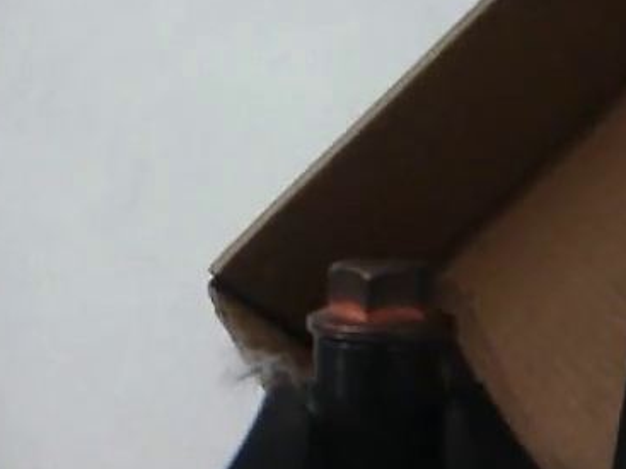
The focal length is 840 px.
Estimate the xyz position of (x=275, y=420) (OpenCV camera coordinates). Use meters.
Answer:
(-0.004, 0.022, 0.103)

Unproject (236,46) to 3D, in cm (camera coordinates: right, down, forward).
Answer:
(-2.7, -6.7, 30.0)

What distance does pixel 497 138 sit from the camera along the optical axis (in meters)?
0.195

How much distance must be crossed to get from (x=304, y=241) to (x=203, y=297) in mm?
69

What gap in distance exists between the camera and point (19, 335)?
29.2cm

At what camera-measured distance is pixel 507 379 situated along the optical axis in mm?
185

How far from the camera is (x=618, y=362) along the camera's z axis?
0.567ft

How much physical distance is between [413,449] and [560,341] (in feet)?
0.271

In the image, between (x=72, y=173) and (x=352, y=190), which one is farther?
(x=72, y=173)

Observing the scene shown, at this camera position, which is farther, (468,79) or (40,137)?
(40,137)

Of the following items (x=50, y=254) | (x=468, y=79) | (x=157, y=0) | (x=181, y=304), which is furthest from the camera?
(x=157, y=0)

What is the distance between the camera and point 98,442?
247mm

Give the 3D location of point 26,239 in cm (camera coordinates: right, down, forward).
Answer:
(-10.5, 0.2, 31.6)

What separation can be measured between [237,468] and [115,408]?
168 mm

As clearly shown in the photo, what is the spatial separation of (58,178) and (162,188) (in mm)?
60

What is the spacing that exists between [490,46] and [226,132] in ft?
0.403

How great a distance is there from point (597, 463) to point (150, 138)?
7.67 inches

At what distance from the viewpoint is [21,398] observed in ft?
0.905

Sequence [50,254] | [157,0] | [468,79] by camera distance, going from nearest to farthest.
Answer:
[468,79] → [50,254] → [157,0]

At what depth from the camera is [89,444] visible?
0.816 ft

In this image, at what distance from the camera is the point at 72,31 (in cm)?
37.4

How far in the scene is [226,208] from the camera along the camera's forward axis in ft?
0.862

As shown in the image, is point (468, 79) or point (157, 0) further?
point (157, 0)
